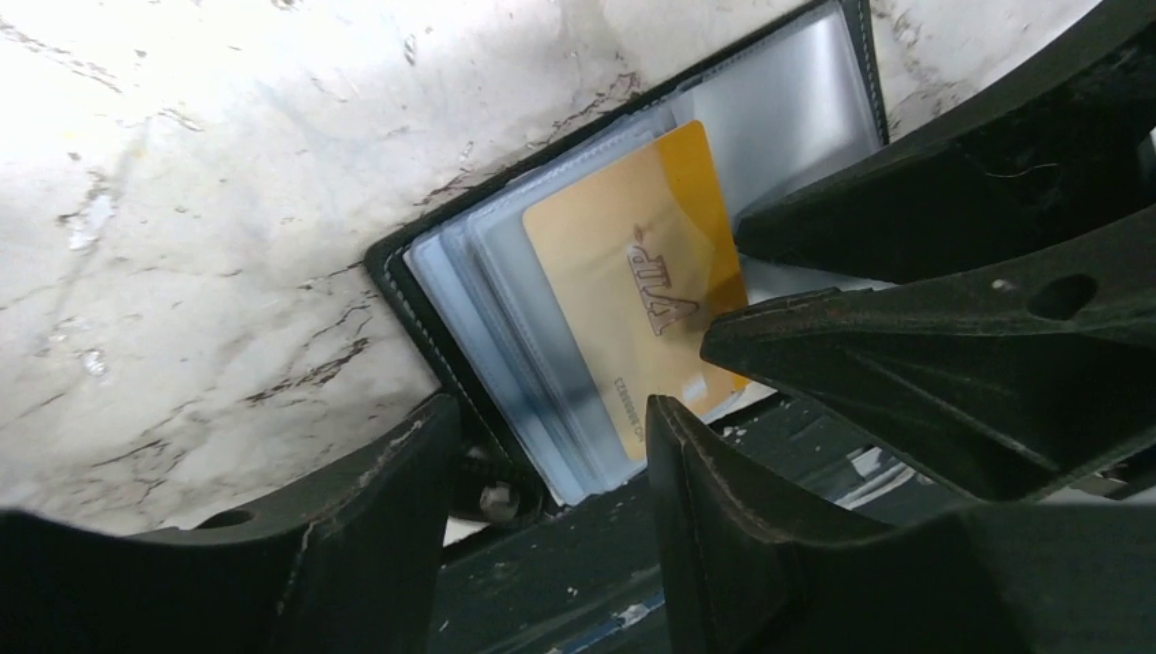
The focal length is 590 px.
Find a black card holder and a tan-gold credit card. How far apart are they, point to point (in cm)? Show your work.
Black card holder: at (487, 429), depth ≈ 16.6 cm
Tan-gold credit card: at (627, 232), depth ≈ 15.9 cm
Offset in the image plane ≈ 6.7 cm
Depth offset = 16.6 - 15.9 = 0.7 cm
Straight-line distance = √(offset in the image plane² + depth offset²) = √(6.7² + 0.7²) = 6.7 cm
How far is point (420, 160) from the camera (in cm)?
13.7
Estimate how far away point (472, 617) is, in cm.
19.3
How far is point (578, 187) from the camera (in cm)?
15.1
